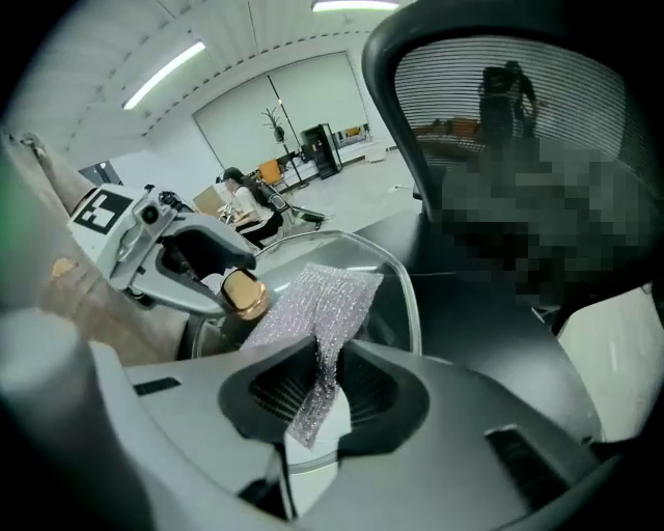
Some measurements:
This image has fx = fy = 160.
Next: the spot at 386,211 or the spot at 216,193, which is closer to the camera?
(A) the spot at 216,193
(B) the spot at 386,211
(B) the spot at 386,211

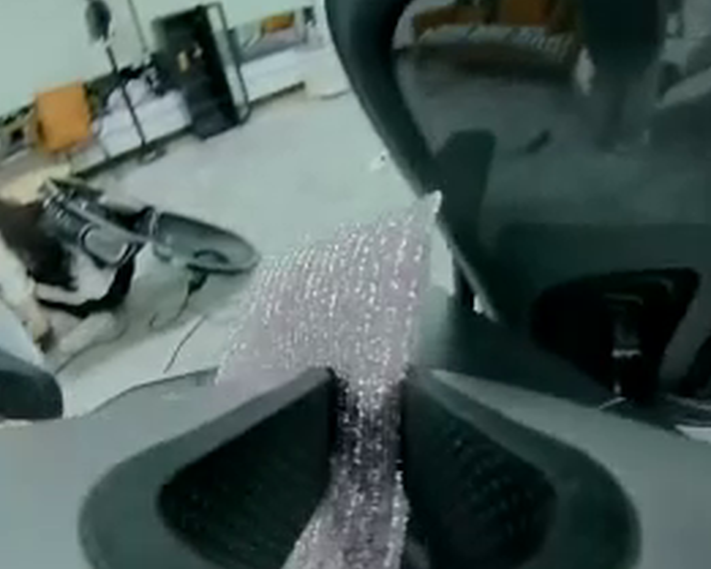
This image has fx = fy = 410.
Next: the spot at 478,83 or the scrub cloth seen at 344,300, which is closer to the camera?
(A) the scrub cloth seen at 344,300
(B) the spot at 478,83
(A) the scrub cloth seen at 344,300

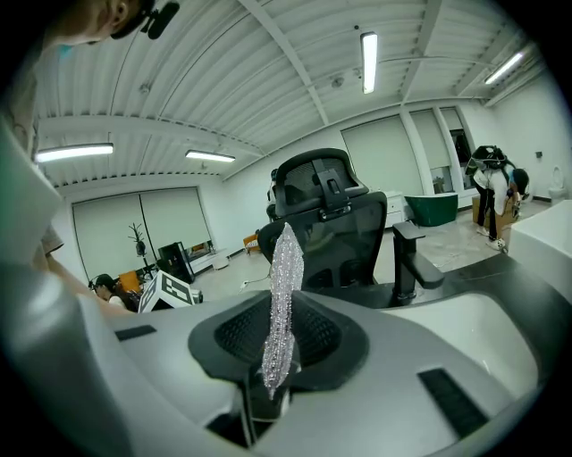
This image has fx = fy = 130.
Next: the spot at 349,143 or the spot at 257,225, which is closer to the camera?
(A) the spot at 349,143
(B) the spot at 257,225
(A) the spot at 349,143

